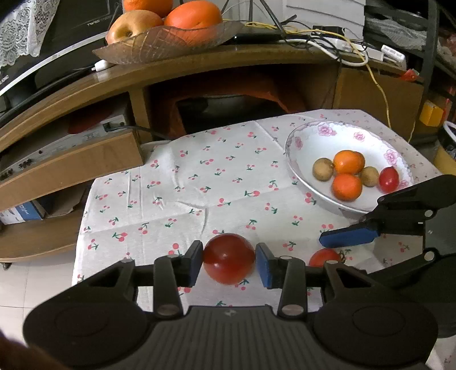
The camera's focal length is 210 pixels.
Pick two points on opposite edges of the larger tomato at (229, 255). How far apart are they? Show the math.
Actual size ~ 3.8 cm
Edges: (229, 233), (229, 285)
Size in pixels = 285 - 233 = 52 px
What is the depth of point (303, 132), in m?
0.279
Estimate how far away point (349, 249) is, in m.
0.186
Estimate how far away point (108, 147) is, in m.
0.255
